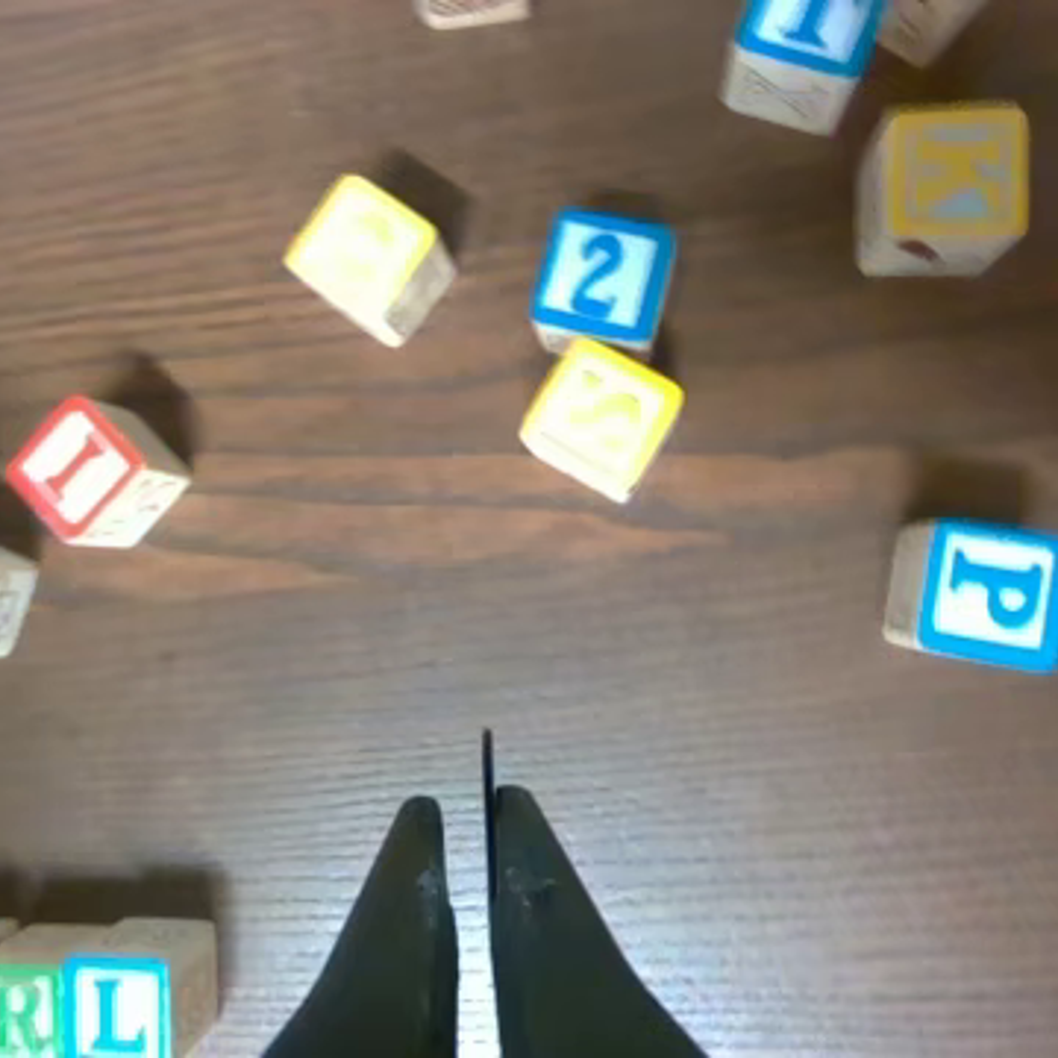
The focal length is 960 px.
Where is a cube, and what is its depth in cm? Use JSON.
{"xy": [977, 603], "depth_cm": 21.3}
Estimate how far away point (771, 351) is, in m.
0.254
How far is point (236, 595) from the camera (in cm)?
27.8
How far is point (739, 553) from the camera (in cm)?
25.2
